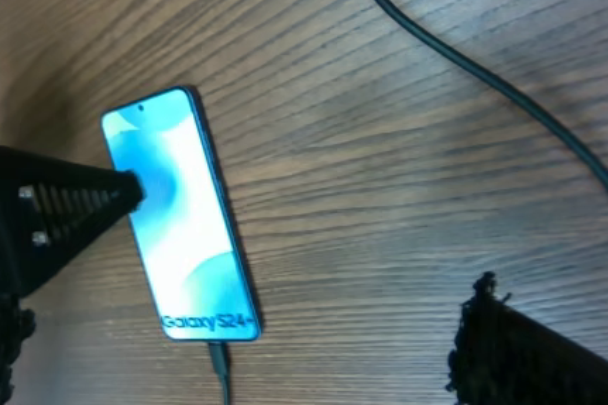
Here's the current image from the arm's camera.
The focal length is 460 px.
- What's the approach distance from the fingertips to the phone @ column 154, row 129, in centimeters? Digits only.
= 18.5
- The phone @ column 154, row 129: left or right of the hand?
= left
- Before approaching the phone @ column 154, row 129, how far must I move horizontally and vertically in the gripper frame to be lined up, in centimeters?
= left: 5.5 / down: 3.3
